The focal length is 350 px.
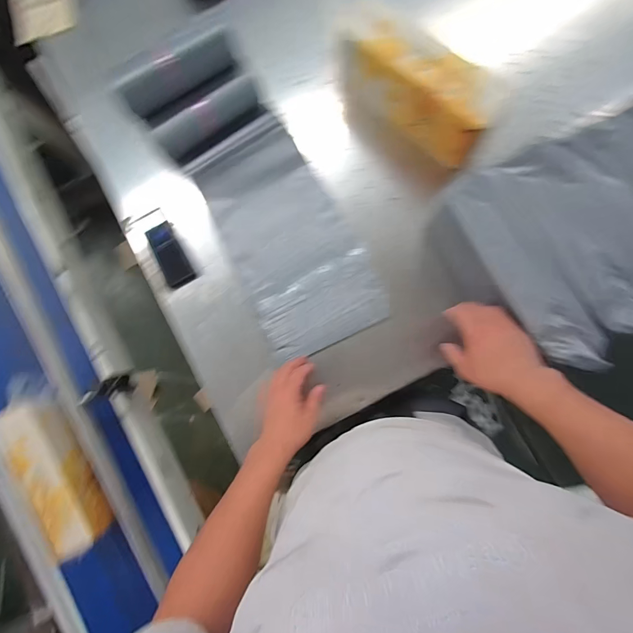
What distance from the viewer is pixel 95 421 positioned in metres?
0.763

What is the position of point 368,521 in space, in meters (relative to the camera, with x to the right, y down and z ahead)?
(0.039, 0.161, 0.282)

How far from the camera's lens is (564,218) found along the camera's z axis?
541 mm

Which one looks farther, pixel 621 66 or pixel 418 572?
pixel 621 66

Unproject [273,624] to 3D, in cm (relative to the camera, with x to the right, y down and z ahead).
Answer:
(-3.0, 20.8, 23.8)

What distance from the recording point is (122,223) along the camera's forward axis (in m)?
0.711

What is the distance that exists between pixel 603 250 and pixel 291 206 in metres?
0.506

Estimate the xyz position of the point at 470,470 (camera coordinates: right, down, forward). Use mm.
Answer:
(129, 131, 311)

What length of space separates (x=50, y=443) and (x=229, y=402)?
0.417 metres

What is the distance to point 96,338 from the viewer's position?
82.2 cm

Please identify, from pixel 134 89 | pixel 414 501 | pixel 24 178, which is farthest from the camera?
pixel 24 178

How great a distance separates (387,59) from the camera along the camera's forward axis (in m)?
0.618

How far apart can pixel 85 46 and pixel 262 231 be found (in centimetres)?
65.8

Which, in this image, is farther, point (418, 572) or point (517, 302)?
point (517, 302)

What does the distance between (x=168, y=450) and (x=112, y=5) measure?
109.1 centimetres

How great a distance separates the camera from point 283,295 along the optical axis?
67.1 centimetres

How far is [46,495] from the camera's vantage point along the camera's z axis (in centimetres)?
70.8

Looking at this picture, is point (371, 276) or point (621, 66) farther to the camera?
point (621, 66)

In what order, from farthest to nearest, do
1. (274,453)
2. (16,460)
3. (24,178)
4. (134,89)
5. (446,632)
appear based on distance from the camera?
(24,178)
(16,460)
(134,89)
(274,453)
(446,632)

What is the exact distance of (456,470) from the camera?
313 millimetres

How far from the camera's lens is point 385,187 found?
0.723 m

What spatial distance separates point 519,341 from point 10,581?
2.048m

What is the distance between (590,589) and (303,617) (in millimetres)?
163
